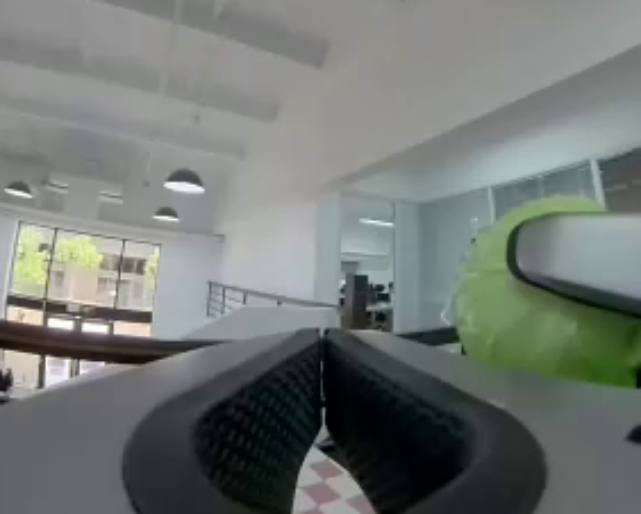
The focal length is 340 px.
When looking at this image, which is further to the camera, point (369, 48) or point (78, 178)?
point (78, 178)

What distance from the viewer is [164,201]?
662.7cm

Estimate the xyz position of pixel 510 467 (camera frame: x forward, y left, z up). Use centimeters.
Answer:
(5.2, -3.1, -3.7)

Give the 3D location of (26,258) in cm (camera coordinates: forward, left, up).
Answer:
(561.5, 569.2, -32.6)

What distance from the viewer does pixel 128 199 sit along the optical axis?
6288 mm

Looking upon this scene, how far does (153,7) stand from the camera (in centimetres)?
250.9

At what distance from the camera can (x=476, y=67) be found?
177.3 cm

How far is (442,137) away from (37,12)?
13.687ft

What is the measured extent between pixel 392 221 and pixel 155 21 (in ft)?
12.382

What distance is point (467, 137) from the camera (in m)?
2.149

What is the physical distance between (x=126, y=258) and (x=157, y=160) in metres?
2.181

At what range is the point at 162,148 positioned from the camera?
529.3 centimetres

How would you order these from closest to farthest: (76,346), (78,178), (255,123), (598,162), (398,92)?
(76,346)
(398,92)
(598,162)
(255,123)
(78,178)

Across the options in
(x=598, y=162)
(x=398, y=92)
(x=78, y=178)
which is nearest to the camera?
(x=398, y=92)

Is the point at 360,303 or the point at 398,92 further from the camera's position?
the point at 360,303

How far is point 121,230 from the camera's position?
6338 millimetres

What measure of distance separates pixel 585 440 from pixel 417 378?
39 millimetres

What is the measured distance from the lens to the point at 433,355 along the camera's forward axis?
0.312 feet

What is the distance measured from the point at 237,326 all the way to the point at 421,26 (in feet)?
8.729

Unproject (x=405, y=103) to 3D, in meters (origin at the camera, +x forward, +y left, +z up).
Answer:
(2.361, -0.655, 1.138)

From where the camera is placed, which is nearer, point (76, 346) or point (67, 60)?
point (76, 346)

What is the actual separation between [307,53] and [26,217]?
627.3 cm

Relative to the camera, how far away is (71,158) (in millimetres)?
5368
